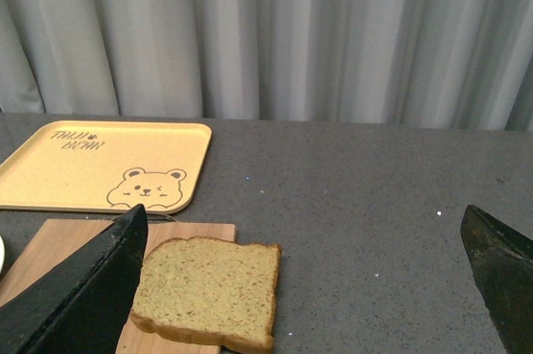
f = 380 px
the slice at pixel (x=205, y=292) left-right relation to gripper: Left
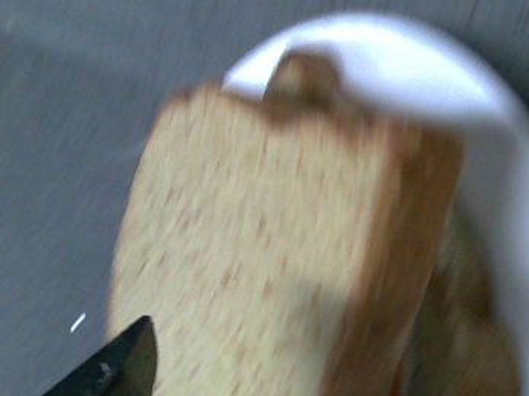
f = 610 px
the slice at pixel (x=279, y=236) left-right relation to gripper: Left
